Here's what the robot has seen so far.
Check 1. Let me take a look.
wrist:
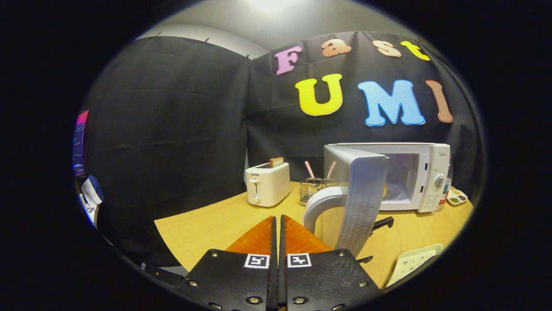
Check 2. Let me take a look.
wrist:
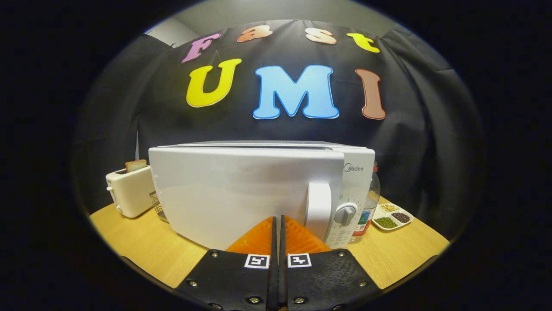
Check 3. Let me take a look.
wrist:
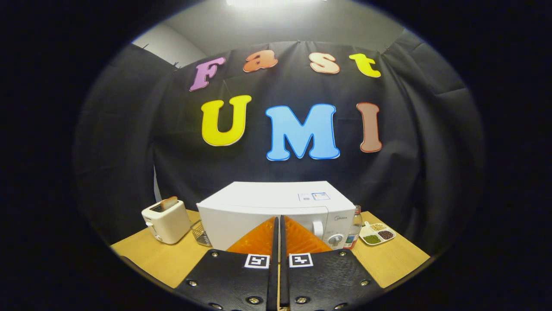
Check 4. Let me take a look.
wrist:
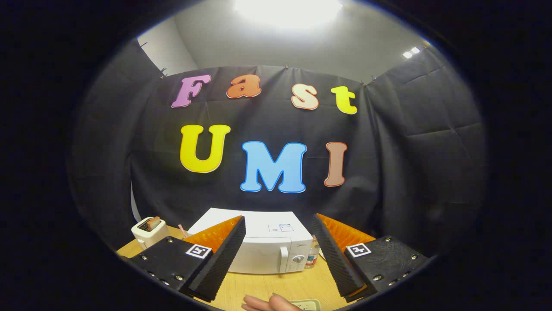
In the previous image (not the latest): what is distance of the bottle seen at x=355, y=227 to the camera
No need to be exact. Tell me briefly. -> Roughly 31 cm.
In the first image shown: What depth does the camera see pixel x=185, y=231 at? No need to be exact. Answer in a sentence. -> Pixel x=185, y=231 sits about 29 cm away.
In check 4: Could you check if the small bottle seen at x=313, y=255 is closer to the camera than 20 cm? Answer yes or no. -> No
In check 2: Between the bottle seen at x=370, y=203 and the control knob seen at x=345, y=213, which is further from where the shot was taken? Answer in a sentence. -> That's the bottle.
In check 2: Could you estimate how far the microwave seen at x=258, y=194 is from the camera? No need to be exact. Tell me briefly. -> Somewhere near 14 cm.
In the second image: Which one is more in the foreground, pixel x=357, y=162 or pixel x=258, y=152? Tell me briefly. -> Pixel x=258, y=152, by the look of it.
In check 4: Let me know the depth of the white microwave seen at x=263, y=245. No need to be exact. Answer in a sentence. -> That's 35 cm.
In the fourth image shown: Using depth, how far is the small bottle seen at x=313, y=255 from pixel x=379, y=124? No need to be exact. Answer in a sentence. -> I'd say 95 cm.
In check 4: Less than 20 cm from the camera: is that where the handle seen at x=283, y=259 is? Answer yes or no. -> No
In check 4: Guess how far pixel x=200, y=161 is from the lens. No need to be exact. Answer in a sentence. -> Its depth is about 66 cm.
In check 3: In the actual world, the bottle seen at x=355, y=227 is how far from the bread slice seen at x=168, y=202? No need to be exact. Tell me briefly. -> ~64 cm
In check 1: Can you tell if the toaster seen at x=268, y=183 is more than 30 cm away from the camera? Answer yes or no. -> Yes
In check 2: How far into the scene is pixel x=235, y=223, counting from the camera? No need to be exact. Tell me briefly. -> Depth: 15 cm.
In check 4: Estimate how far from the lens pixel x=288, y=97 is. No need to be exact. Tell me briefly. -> Close to 78 cm.
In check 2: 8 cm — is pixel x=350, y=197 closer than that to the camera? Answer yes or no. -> No
